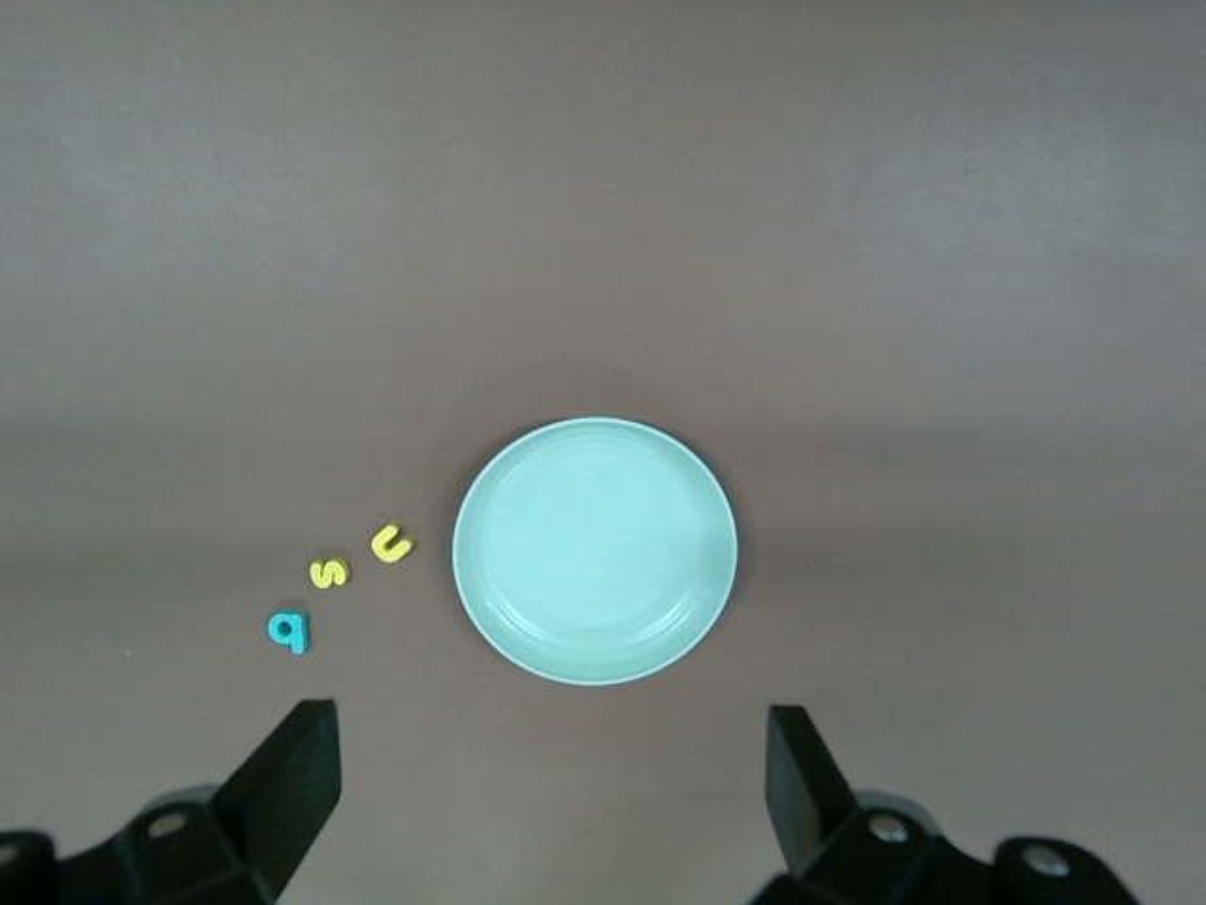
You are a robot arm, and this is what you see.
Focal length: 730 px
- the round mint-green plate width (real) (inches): 7.8
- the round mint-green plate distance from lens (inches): 20.7
